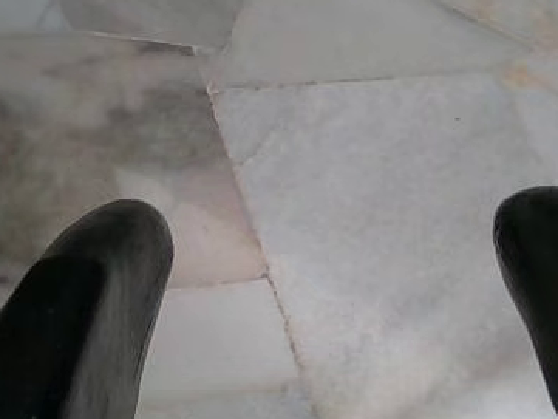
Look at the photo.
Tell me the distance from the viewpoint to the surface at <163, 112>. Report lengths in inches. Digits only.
28.7
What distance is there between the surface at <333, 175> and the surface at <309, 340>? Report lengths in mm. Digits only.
185
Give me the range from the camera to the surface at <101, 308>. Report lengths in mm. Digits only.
65
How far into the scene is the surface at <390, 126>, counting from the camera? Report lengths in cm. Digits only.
72.5
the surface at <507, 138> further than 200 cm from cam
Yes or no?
no
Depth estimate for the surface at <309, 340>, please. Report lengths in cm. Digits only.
66.1
